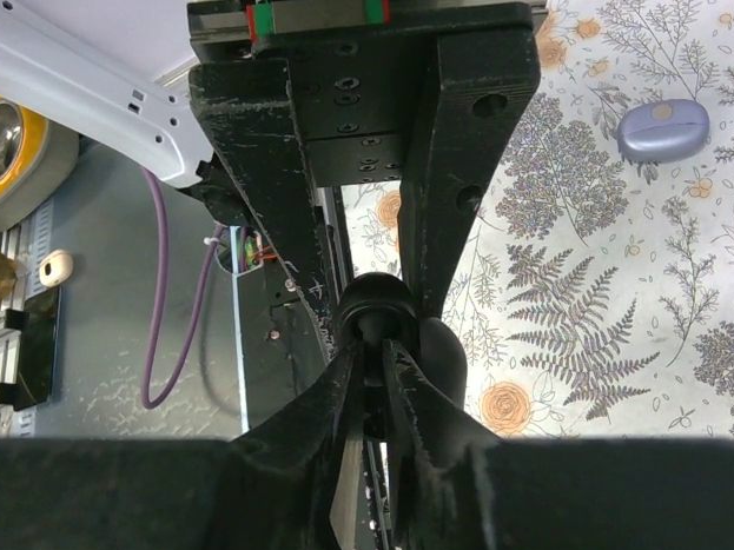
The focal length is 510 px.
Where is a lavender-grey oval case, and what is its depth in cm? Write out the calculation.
Pixel: (663, 128)
Edges: (663, 101), (663, 161)
Size in the image = 161 - 101 = 60 px
Real size: about 4.7 cm
Distance from the camera = focal length * real size / size in the image = 510 * 4.7 / 60 = 40.0 cm
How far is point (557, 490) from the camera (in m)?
0.032
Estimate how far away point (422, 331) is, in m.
0.146
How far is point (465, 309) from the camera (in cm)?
44.5
